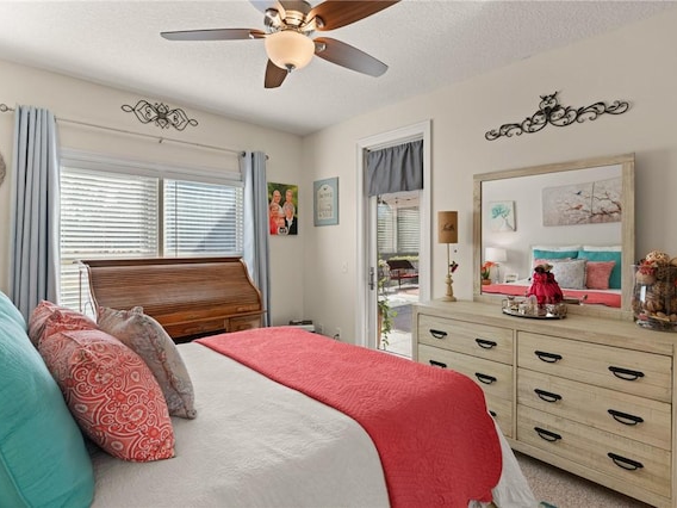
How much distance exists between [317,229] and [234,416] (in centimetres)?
316

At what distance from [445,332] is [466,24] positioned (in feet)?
6.32

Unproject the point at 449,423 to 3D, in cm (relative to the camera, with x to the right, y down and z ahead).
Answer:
(41, 63, 140)

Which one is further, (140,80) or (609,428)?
(140,80)

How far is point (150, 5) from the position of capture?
6.69 feet

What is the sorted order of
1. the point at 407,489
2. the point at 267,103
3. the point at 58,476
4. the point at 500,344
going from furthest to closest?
the point at 267,103 → the point at 500,344 → the point at 407,489 → the point at 58,476

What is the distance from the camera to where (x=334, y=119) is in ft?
12.9

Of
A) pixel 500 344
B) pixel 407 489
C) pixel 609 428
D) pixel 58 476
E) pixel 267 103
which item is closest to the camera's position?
pixel 58 476

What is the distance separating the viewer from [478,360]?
95.7 inches

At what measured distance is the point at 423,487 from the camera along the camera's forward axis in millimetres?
1234

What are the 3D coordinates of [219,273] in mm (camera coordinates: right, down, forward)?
(-1060, 176, 3390)

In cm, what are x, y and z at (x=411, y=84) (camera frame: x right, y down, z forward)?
(59, -136, 304)

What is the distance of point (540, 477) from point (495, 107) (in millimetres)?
2444

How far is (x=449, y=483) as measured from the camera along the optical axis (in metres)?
1.31

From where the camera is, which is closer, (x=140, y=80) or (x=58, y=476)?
(x=58, y=476)

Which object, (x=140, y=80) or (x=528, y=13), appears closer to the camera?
(x=528, y=13)

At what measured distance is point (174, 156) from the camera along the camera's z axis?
3.51 m

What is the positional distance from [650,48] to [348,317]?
10.1ft

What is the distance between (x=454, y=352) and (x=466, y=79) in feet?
6.82

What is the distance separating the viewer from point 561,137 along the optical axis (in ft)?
8.18

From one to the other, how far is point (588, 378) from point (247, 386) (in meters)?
1.73

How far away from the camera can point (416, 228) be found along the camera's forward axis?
3.51m

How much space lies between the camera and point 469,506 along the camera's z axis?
1.42m
